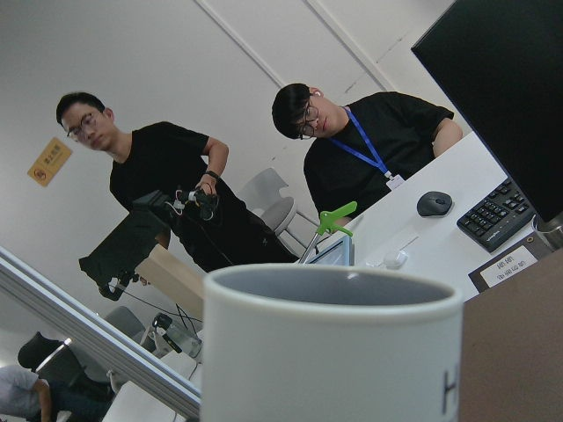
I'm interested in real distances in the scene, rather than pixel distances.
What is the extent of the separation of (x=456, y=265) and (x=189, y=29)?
2.063 meters

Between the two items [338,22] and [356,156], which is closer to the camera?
[356,156]

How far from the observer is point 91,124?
169.4 centimetres

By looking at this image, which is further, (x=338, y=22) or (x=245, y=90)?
(x=245, y=90)

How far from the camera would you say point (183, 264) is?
1536 mm

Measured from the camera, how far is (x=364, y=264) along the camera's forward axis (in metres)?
1.106

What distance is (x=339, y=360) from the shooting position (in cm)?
10.4

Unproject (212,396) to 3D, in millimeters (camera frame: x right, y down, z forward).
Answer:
(-20, 54, 117)

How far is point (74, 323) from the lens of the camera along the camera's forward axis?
698mm

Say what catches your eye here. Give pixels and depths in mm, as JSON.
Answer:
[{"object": "yellow wall sign", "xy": [49, 162], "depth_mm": 2761}, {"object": "cup", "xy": [330, 352], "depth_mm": 104}]

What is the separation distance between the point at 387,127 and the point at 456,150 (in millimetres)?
341

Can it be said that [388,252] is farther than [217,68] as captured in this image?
No

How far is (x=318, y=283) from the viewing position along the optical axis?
17.1 cm

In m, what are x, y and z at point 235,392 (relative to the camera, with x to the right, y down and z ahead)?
(-0.013, 0.050, 0.111)

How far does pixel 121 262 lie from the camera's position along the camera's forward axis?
1448 millimetres

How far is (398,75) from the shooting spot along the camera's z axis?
2.315 meters

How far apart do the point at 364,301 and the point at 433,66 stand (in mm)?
394

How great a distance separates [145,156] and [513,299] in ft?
5.061
